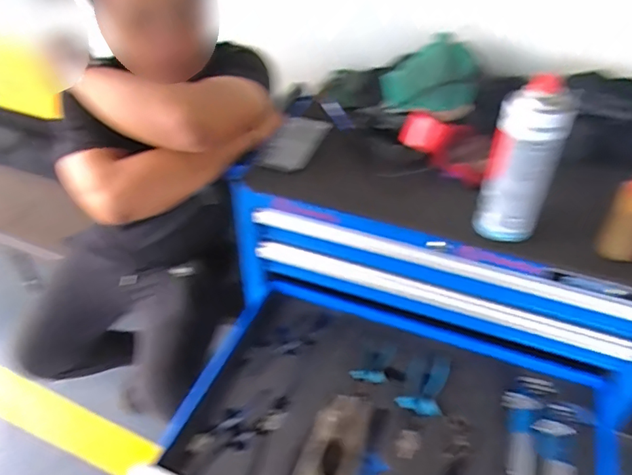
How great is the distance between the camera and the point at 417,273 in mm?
812

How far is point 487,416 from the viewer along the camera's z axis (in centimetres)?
76.4

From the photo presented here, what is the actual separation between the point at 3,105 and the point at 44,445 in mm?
1011

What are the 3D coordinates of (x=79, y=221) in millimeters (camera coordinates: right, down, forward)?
(-718, -49, 1531)

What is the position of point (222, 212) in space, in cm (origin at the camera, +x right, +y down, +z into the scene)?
(-19.8, -5.2, 106.8)

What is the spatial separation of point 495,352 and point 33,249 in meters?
1.25

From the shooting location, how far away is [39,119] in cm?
154.4

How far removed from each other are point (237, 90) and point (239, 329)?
417mm

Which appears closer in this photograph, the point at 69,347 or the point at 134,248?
the point at 134,248

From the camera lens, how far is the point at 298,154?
0.87 metres

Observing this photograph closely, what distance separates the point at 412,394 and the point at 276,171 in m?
0.42

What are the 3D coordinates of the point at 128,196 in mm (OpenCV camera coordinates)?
(-303, -66, 818)

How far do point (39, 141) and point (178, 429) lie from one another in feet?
5.88

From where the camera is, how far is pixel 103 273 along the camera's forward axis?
3.979ft

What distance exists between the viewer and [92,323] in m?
1.26

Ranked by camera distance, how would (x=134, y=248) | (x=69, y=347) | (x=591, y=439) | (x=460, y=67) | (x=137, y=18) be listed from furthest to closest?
(x=69, y=347), (x=134, y=248), (x=460, y=67), (x=137, y=18), (x=591, y=439)

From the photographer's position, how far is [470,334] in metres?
0.87

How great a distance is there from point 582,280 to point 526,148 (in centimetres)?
20.8

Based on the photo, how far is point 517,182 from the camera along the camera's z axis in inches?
25.97

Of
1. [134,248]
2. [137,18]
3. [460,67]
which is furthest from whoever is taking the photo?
[134,248]

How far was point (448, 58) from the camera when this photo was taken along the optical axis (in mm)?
915

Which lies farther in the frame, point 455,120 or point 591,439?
point 455,120
